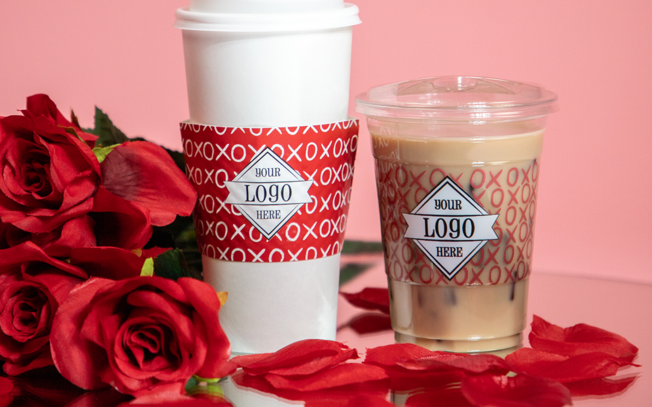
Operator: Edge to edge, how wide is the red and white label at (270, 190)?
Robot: 7.7 centimeters.
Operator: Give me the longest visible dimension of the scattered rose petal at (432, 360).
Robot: 6.9 centimeters.
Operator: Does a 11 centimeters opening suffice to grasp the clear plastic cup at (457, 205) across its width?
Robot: Yes.
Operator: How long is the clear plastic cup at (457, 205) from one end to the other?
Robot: 13.8 centimeters.
